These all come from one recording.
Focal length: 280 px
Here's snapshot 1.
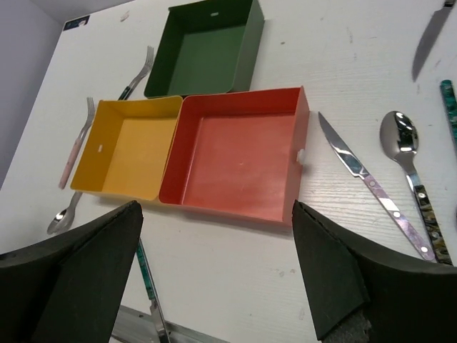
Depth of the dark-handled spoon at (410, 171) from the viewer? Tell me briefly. 34.1 cm.
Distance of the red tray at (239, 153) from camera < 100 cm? yes
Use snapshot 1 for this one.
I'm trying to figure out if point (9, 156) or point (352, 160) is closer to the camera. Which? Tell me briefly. Point (352, 160) sits closer.
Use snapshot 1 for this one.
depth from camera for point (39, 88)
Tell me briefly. Depth: 79.7 cm.
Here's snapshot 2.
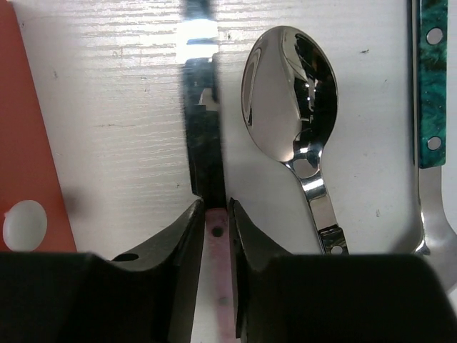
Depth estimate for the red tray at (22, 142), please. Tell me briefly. 12.0 cm from the camera.
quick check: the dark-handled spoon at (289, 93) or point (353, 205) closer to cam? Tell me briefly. The dark-handled spoon at (289, 93) is closer to the camera.
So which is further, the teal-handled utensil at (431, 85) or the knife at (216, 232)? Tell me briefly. The knife is further.
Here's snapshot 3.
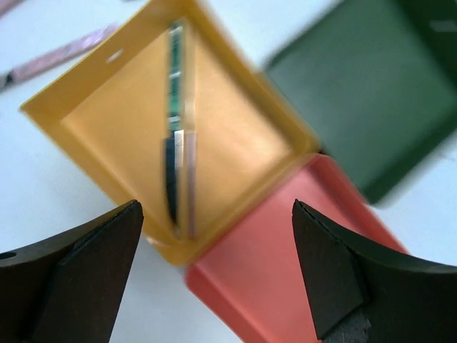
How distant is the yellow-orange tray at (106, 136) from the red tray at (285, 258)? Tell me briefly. They're about 24.9 cm apart.
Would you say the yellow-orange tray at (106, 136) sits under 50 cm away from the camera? yes
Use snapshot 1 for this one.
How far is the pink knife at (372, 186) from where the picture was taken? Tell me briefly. About 35.8 cm from the camera.
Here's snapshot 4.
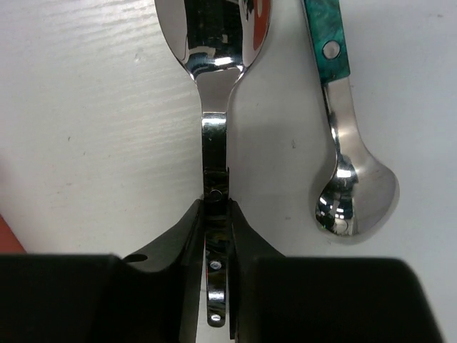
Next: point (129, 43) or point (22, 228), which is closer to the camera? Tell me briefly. Point (129, 43) sits closer.
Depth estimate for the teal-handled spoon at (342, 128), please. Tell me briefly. Depth: 12.5 cm.
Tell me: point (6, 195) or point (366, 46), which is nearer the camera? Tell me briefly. Point (366, 46), by the look of it.
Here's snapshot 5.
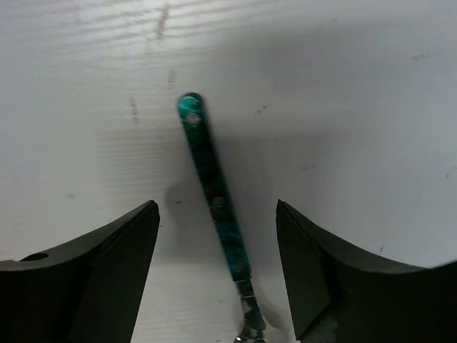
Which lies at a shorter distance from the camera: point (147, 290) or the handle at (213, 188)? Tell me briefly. The handle at (213, 188) is the nearer one.
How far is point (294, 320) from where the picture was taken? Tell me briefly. About 10.9 cm from the camera.
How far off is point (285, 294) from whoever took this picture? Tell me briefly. Its depth is about 19.7 cm.
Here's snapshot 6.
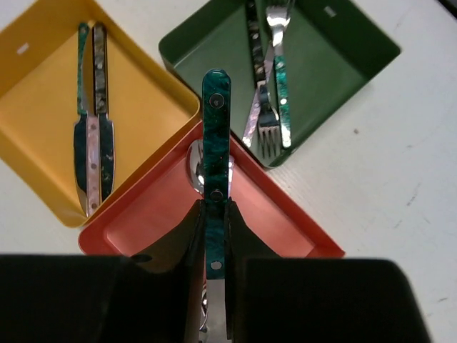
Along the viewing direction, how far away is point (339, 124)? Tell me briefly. It's about 35.6 cm away.
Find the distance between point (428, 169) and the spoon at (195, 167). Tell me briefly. approx 30.1 cm
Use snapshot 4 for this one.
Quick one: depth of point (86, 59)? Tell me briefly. 12.0 cm or so.
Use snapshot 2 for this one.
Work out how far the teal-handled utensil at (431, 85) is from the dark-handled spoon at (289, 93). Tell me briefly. roughly 6.8 cm
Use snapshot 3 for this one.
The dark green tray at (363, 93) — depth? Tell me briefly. It's roughly 33.1 cm from the lens.
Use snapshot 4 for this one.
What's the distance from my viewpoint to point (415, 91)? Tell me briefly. Somewhere near 12.4 cm.
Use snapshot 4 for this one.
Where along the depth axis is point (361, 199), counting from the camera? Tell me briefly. The camera is 14.2 cm from point (361, 199).
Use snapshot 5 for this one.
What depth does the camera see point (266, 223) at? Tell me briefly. Somewhere near 17.2 cm.
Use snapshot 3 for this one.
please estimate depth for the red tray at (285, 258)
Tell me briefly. It's about 33.5 cm away.
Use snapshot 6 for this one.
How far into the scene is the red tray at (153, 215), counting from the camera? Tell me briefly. Approximately 32.9 cm.
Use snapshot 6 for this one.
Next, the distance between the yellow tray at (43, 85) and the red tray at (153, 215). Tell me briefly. Somewhere around 20.6 cm.
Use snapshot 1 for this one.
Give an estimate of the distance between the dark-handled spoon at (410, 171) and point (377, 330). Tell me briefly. roughly 33.3 cm
